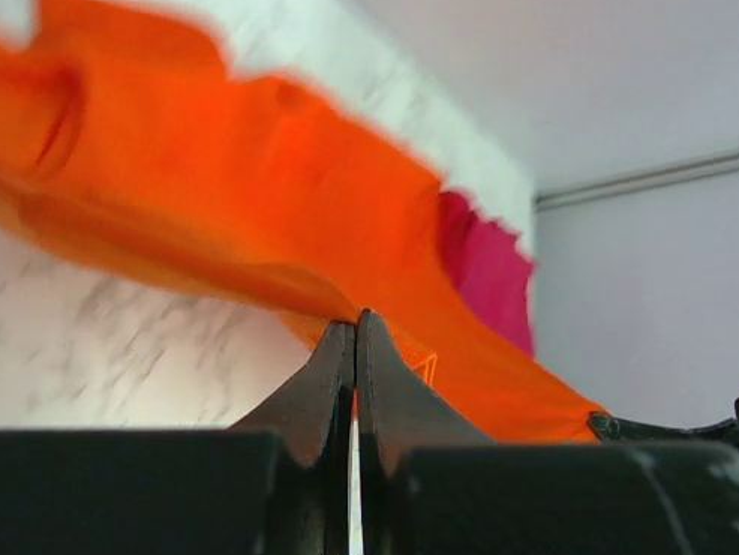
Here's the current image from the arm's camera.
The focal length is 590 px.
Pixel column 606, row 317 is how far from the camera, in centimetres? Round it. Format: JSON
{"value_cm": 95}
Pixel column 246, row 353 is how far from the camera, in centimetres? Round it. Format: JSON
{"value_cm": 52}
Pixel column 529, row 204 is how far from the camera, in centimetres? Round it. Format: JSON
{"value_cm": 108}
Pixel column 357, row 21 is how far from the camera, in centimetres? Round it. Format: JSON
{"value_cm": 70}
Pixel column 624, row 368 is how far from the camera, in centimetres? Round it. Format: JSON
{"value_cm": 91}
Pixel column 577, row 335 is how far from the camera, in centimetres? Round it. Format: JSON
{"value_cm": 98}
